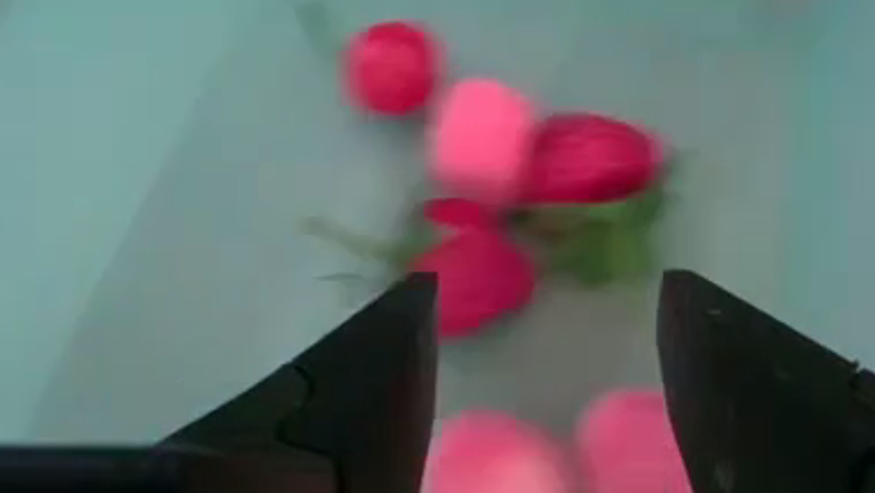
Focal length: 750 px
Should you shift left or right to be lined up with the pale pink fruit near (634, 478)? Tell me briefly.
Right, as far as I can tell.
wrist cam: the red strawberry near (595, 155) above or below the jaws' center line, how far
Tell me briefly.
Looks like 0.4 cm up.
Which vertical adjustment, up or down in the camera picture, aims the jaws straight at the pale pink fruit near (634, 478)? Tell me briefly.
Down in the wrist-cam view.
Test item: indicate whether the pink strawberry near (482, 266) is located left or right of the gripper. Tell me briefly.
Left, as far as I can tell.
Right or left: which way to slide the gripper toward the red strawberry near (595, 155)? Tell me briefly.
Looks like right.
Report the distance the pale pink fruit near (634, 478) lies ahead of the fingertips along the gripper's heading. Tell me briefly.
Around 1.7 cm forward.
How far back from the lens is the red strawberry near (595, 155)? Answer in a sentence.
The red strawberry near (595, 155) sits about 16.3 cm away.
